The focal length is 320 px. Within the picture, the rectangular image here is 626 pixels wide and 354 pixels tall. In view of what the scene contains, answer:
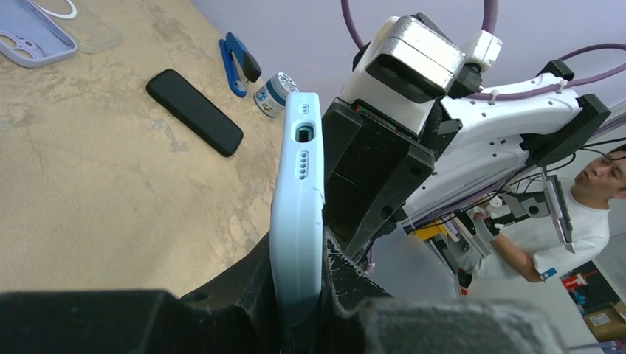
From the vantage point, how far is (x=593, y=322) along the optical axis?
6.954 feet

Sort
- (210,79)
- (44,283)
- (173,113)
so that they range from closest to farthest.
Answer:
(44,283), (173,113), (210,79)

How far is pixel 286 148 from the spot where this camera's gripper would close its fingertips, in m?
0.066

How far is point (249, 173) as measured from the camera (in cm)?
50.7

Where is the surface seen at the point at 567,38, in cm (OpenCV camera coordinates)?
(48.5, -27.5, 61.0)

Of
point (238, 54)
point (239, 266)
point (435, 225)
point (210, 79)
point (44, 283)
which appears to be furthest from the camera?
point (435, 225)

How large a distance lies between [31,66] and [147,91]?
124mm

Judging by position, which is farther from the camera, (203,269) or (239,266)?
(203,269)

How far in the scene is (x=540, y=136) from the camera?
0.415 metres

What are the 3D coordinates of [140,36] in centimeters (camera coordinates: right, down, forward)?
(-27.0, -21.8, 47.8)

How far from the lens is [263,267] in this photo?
93 millimetres

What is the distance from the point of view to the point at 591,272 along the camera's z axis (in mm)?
2325

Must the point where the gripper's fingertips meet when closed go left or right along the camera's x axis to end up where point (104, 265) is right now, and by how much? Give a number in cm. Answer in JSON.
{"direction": "left", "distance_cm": 18.3}

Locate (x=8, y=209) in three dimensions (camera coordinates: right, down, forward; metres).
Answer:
(-0.247, 0.024, 0.250)

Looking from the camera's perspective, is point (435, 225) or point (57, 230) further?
point (435, 225)

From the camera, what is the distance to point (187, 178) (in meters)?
0.407

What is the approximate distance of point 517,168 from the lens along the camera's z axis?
45.7 cm

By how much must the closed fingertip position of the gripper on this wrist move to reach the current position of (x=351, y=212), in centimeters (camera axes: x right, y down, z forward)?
(3.0, -0.3, 6.6)

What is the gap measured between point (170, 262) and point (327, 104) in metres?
0.533

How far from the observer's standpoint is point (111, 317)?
0.104 feet

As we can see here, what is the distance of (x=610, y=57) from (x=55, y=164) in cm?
92.1

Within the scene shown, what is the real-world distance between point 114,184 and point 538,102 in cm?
48.1

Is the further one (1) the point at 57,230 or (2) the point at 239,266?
(1) the point at 57,230

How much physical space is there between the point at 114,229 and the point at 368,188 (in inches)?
9.95

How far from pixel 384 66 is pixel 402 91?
2.3 centimetres

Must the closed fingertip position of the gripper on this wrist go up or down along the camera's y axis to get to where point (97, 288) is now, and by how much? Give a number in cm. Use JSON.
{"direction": "down", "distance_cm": 6.8}

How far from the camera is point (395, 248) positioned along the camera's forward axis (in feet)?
2.519
